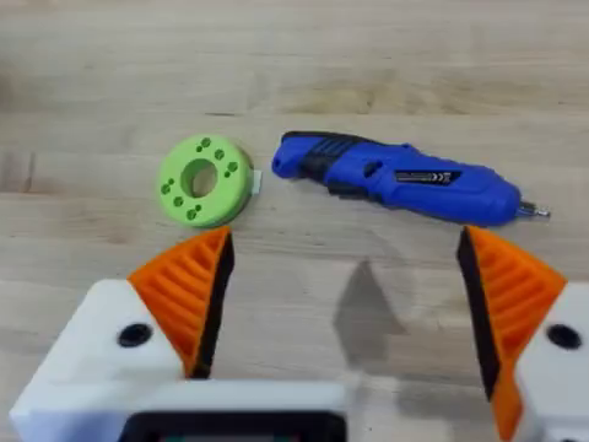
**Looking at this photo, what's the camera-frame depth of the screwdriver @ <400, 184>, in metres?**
0.35

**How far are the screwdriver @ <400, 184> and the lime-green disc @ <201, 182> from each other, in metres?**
0.20

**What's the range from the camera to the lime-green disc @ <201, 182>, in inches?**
17

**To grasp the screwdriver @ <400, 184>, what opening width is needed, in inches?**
2

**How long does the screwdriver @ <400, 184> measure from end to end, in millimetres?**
219

